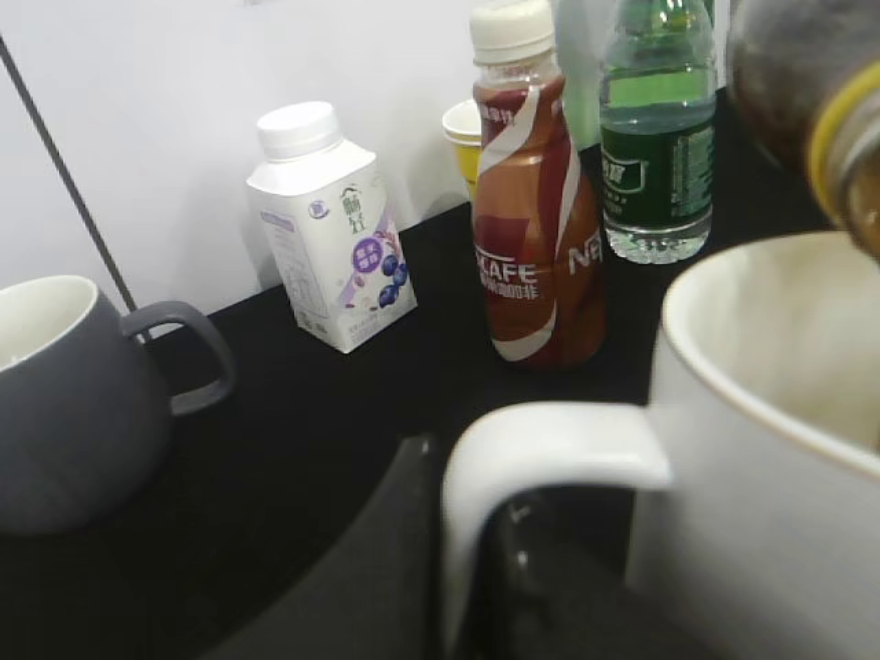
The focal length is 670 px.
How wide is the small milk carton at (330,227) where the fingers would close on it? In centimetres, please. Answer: About 6.7 centimetres across.
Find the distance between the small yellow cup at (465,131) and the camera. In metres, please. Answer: Looks like 0.390 metres.
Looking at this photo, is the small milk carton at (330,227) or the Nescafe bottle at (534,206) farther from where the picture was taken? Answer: The small milk carton sits farther back.
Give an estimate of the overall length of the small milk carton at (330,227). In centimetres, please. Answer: I make the small milk carton at (330,227) about 12.4 centimetres.
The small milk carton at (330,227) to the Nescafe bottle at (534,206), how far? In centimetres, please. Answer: Approximately 10.6 centimetres.
